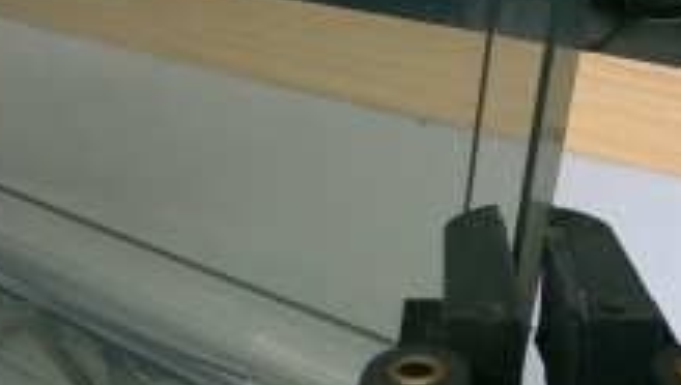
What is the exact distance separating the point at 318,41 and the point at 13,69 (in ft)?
0.316

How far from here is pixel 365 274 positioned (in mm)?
126

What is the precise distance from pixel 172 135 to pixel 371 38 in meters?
0.061

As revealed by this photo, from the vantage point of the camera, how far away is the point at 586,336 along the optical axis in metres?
0.071

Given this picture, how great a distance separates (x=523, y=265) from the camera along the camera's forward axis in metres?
0.093

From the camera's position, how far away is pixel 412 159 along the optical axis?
0.353 ft

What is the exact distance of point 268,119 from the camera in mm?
130

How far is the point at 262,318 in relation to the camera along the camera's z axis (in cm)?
15.1

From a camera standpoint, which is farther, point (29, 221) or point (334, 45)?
point (29, 221)

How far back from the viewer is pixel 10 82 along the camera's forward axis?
0.180 metres

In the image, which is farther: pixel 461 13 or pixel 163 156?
pixel 163 156

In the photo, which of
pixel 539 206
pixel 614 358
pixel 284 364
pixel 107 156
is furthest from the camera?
pixel 107 156

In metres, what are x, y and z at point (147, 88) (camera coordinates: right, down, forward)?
(-0.039, -0.022, 0.153)

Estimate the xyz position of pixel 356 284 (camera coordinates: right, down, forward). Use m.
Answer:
(0.003, 0.017, 0.129)

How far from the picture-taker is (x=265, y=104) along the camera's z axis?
0.425ft

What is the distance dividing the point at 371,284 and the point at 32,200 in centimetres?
10.0

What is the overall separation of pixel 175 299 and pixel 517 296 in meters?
0.105

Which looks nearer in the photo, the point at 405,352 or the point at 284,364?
the point at 405,352

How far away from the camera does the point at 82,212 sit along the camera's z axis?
0.176 m

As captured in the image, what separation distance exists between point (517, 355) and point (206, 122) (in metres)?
0.090

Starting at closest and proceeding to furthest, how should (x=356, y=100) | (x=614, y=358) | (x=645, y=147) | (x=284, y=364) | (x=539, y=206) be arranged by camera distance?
1. (x=614, y=358)
2. (x=539, y=206)
3. (x=356, y=100)
4. (x=284, y=364)
5. (x=645, y=147)

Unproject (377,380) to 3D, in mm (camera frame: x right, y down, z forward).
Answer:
(4, 19, 69)
